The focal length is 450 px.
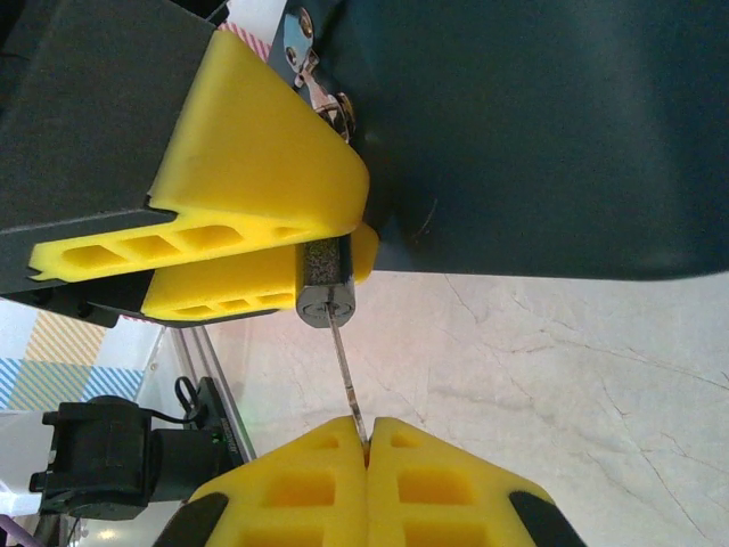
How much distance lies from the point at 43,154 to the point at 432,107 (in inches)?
2.66

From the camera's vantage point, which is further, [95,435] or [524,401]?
[95,435]

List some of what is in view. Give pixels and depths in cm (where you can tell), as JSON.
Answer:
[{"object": "small silver padlock", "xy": [327, 285], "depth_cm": 9.3}, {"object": "key", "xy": [345, 372]}]

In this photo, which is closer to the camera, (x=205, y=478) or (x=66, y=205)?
(x=66, y=205)

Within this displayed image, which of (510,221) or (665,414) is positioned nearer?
(510,221)

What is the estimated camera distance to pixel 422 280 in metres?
0.286

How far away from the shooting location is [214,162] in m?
0.075

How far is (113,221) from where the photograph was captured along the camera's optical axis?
7.2 centimetres

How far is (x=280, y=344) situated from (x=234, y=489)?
1.132 ft

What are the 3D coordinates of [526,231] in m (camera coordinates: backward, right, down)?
(-0.077, 0.029, -0.007)

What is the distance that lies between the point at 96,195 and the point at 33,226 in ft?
0.036

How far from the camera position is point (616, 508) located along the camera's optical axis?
0.175m

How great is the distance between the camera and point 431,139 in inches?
3.36

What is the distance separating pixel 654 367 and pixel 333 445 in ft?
0.511

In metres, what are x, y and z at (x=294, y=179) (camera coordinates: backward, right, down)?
(-0.084, -0.012, -0.018)

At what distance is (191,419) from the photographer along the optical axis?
48.4 centimetres

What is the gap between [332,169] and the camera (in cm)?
9.0

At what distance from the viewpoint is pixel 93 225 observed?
0.072m
